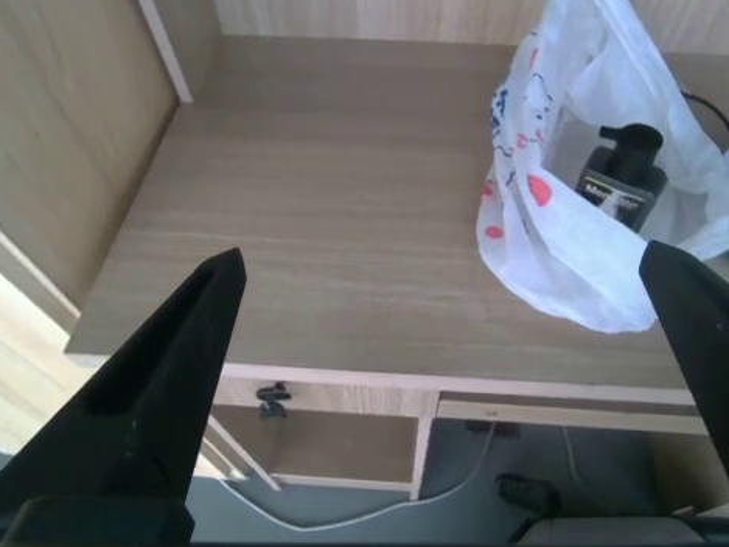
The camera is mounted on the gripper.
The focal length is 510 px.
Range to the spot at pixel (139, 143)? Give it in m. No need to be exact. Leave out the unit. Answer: 0.54
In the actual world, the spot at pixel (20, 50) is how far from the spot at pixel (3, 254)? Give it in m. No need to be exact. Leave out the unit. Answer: 0.15
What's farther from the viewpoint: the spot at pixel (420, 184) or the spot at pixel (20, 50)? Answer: spot at pixel (420, 184)
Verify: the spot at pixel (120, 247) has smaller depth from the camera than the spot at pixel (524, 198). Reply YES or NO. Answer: NO
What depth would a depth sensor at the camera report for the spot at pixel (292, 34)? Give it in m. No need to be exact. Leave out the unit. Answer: 0.67
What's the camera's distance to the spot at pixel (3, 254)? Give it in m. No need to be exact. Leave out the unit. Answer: 0.40
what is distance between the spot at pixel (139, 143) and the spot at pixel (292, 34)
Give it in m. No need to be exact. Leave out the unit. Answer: 0.25
